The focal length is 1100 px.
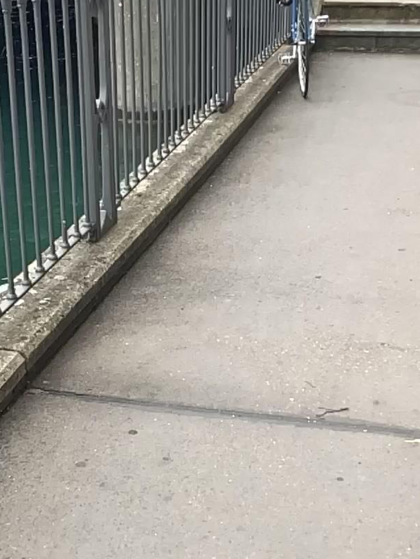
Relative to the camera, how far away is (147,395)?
3.24 metres

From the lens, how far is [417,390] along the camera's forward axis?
3.27 m

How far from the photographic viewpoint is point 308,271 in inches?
165

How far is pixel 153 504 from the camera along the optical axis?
2688 mm

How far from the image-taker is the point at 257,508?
8.76 feet

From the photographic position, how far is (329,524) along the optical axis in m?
2.61

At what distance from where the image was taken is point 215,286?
4054 mm

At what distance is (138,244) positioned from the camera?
4.53m
